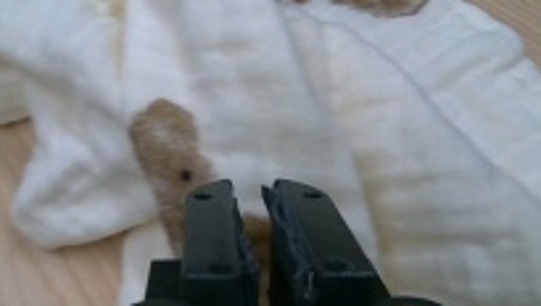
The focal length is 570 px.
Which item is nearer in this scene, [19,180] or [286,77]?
[286,77]

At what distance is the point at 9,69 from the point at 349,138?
93 millimetres

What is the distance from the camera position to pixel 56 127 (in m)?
0.125

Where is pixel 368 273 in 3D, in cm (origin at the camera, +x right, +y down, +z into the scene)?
(1.3, 1.6, 7.6)

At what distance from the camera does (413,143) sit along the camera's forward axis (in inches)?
4.48

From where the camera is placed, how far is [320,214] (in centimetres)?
9.0

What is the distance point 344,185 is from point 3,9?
9.6cm

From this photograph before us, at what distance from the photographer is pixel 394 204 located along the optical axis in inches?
4.35

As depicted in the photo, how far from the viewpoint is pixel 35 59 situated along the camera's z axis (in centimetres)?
12.9

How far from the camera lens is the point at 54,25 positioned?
0.438 ft

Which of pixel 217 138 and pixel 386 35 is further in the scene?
pixel 386 35

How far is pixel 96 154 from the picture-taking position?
11.9cm

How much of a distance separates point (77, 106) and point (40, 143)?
14 mm

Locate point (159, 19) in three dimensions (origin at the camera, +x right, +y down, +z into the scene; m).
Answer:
(-0.026, -0.030, 0.131)

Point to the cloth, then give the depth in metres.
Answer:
(241, 43), 0.116 metres

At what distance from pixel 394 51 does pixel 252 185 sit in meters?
0.079

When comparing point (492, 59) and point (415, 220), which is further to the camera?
point (492, 59)

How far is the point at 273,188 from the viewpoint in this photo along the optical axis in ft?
0.327
